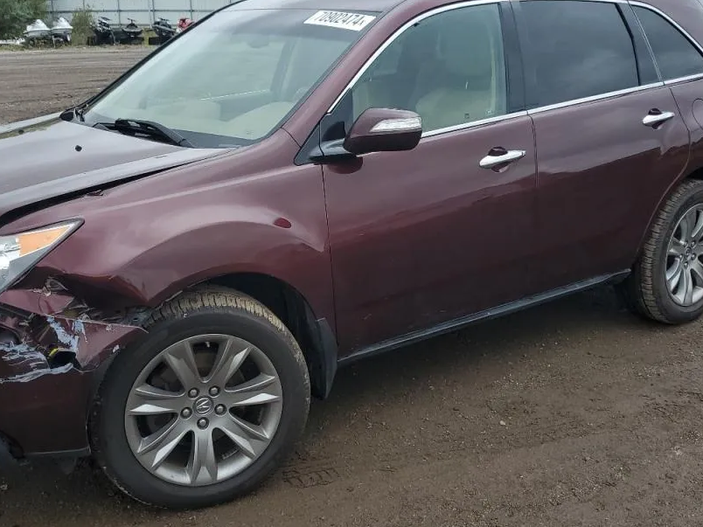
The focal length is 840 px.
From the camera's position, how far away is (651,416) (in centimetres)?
392

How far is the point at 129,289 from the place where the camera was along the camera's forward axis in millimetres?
2791

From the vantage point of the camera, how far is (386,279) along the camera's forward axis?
3.51 metres

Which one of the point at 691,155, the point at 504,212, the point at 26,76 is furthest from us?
the point at 26,76

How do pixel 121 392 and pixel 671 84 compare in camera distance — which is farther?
pixel 671 84

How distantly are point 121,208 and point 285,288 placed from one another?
0.75 metres

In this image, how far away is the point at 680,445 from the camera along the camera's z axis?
3.67m

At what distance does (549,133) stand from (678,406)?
1418mm

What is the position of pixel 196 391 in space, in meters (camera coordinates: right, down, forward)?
(-0.57, 0.47, 3.02)

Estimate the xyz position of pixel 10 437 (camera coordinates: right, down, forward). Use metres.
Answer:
(-1.16, 0.59, 2.77)

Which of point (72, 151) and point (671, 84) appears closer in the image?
point (72, 151)

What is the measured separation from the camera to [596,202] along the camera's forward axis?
4.25m

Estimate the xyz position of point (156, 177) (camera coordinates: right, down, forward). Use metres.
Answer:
(-0.71, -0.31, 3.00)

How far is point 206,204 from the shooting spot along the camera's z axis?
9.88 feet

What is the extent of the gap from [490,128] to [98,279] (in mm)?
1951

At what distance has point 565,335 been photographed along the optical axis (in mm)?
4851

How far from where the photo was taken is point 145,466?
2972mm

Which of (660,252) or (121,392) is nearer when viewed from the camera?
(121,392)

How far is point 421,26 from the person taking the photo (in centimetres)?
376

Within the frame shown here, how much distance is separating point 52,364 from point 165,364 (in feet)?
1.32

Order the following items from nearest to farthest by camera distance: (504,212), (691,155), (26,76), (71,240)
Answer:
(71,240) → (504,212) → (691,155) → (26,76)

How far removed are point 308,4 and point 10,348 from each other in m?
2.29

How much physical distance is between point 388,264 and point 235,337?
0.78 m
